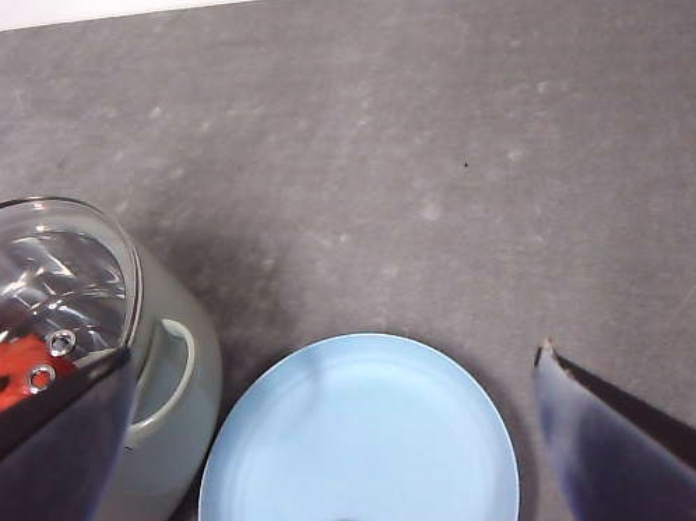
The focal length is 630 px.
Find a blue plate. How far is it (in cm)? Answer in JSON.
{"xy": [369, 433], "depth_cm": 42.1}
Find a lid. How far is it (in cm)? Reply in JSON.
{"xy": [21, 292], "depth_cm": 47.3}
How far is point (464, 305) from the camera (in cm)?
46.0
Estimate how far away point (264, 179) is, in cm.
60.2
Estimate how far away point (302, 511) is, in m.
0.405
